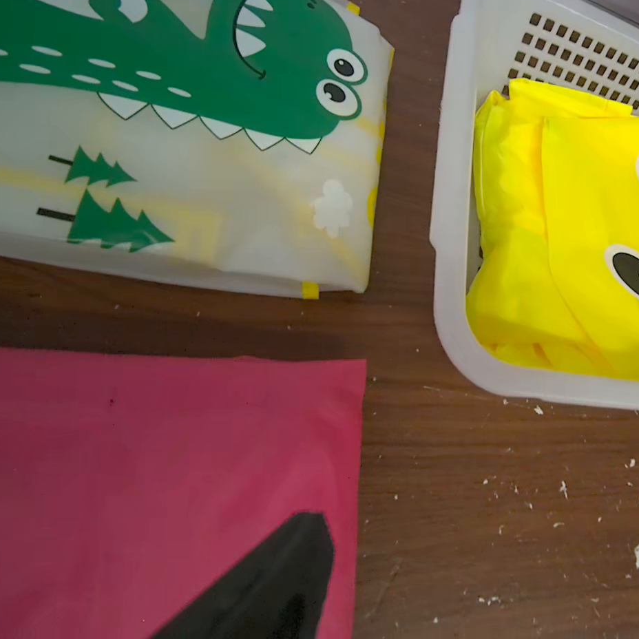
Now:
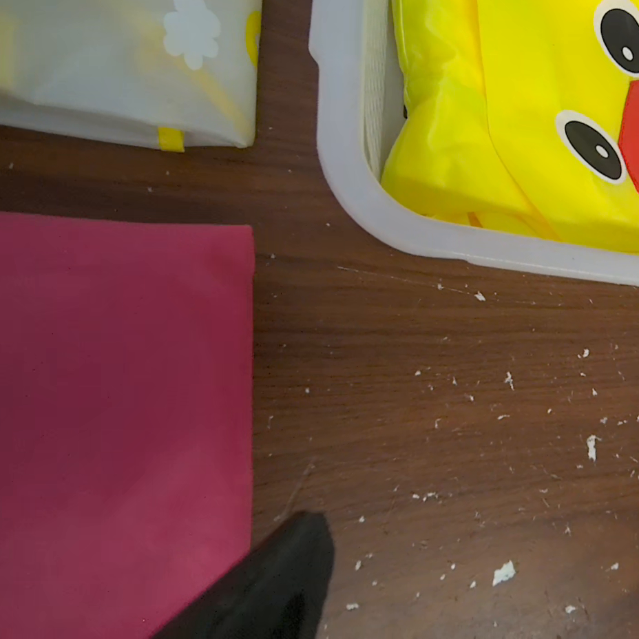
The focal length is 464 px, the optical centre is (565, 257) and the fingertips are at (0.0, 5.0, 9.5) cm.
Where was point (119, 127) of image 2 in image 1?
[277, 284]
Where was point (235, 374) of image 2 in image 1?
[348, 486]
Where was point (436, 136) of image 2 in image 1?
[508, 278]
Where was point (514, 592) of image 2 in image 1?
out of view
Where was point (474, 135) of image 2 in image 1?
[538, 274]
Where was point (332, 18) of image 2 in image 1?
[447, 213]
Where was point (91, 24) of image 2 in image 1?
[268, 212]
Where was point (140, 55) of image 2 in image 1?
[297, 231]
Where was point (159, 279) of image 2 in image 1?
[301, 408]
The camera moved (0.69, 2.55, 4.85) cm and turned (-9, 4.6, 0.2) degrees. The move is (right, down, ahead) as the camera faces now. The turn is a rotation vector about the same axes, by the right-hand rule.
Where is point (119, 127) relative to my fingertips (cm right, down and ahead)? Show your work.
In image 1: (277, 284)
Lens distortion: small
Corrected for the turn = (277, 284) rotated by (9, -4.6, -0.2) degrees = (221, 211)
Shift in x = 221 − 119 = 102 px
Pixels from centre = 221 − 565 = -344 px
Depth = (focal length × move right − pixels from centre × move ahead) / shift = (464 × 0.69 − (-344) × 4.85) / 102 = (320.16 − (-1668.4)) / 102 = 1988.56 / 102 = 19.5 cm
Right of the camera ≈ -18.8 cm
Down from the camera ≈ -5.2 cm
From the fingertips = (right, down, depth) − fingertips = (-18.8, -5.2, 19.5) − (0.0, 5.0, 9.5) = (-18.8, -10.2, 10.0) cm
Between the fingers? no
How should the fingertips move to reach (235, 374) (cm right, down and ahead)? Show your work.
In image 1: (348, 486)
Lens distortion: small
Corrected for the turn = (348, 486) rotated by (9, -4.6, -0.2) degrees = (317, 409)
Shift in x = 317 − 235 = 82 px
Pixels from centre = 317 − 565 = -248 px
Depth = (focal length × move right − pixels from centre × move ahead) / shift = (464 × 0.69 − (-248) × 4.85) / 82 = (320.16 − (-1202.8)) / 82 = 1522.96 / 82 = 18.6 cm
Right of the camera ≈ -13.3 cm
Down from the camera ≈ 4.3 cm
From the fingertips = (right, down, depth) − fingertips = (-13.3, 4.3, 18.6) − (0.0, 5.0, 9.5) = (-13.3, -0.7, 9.1) cm
Between the fingers? no
